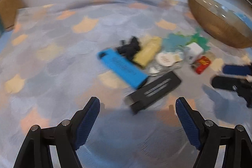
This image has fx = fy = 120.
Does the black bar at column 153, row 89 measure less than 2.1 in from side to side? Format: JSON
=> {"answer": true}
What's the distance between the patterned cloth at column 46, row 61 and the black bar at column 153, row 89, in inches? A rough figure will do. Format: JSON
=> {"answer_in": 7}
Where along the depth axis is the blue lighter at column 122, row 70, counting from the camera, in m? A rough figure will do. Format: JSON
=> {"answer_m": 0.16}
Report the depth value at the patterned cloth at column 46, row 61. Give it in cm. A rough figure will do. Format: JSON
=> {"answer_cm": 16}
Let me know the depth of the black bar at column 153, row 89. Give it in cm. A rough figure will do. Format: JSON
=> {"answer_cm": 14}
